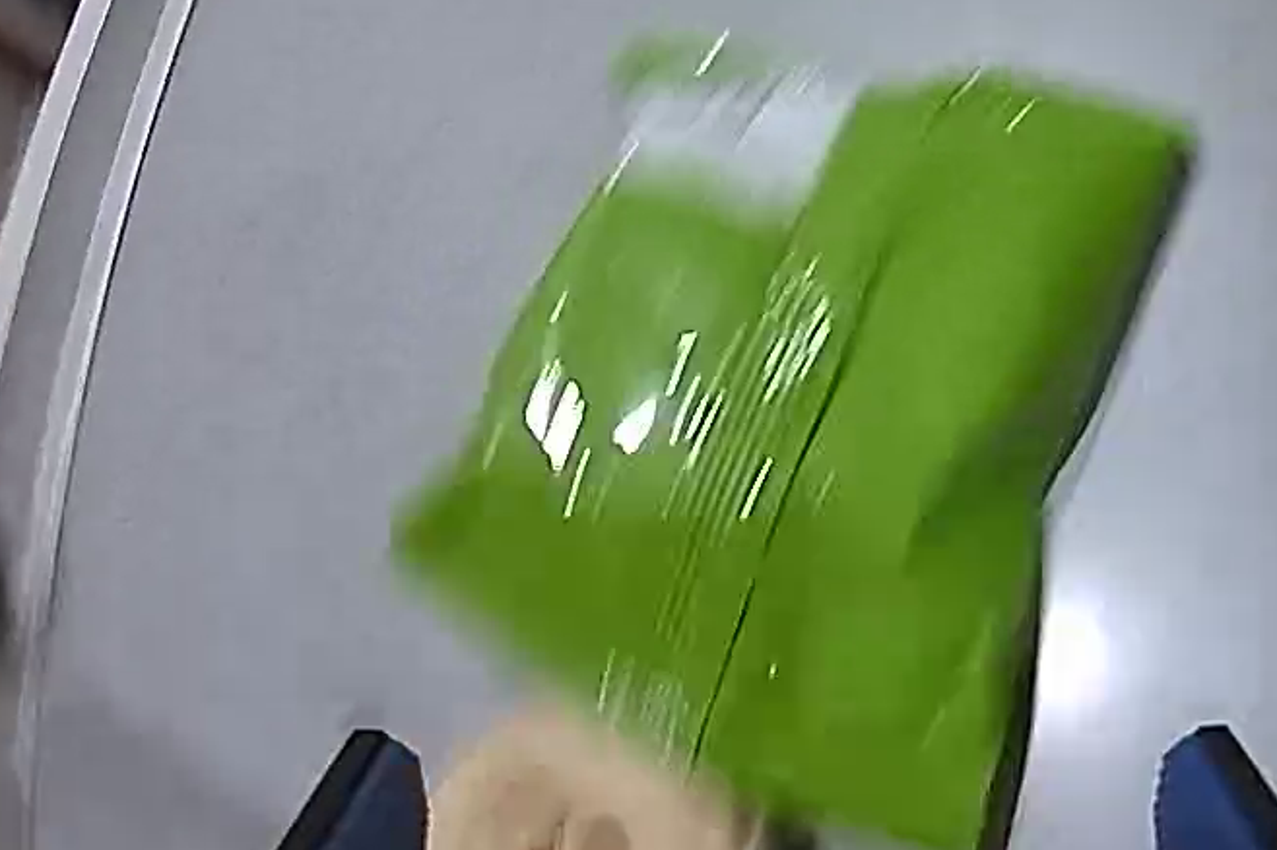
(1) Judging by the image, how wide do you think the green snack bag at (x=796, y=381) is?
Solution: approx. 7.7 centimeters
